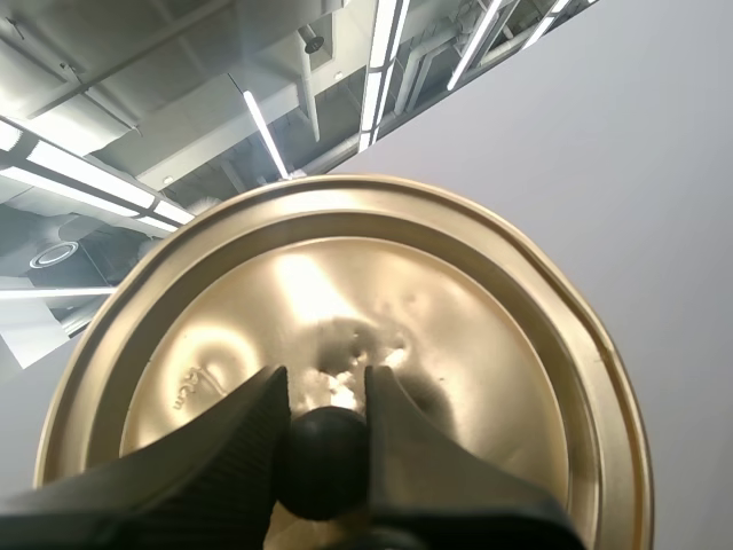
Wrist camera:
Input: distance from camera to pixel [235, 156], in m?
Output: 2.838 m
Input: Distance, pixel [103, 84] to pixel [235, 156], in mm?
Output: 1049 mm
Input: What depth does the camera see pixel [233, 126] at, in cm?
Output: 251.7 cm
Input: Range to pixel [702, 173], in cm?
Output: 37.8 cm
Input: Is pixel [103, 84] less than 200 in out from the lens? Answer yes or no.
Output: Yes
